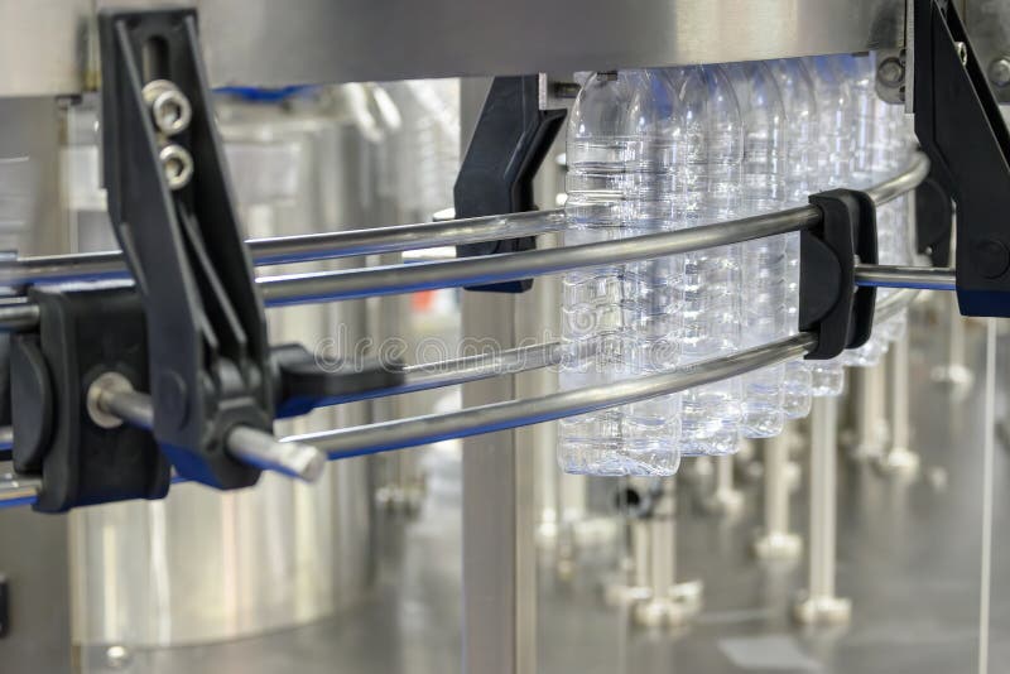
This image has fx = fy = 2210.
Which has the lower depth value, the empty water bottle at pixel (708, 266) or the metal guide rod at pixel (524, 263)? The metal guide rod, I think.
Which has the lower depth value, the black guide holder at pixel (182, 244) or the clear plastic bottle at pixel (615, 290)? The black guide holder, I think.
Which has the lower depth value, point (976, 30) or point (115, 145)? Point (115, 145), I think.
From the viewpoint of this shot, is point (240, 71) under 150 cm away? Yes or no? yes
How far from the camera would you say point (193, 147) is? Somewhere near 84.7 cm.
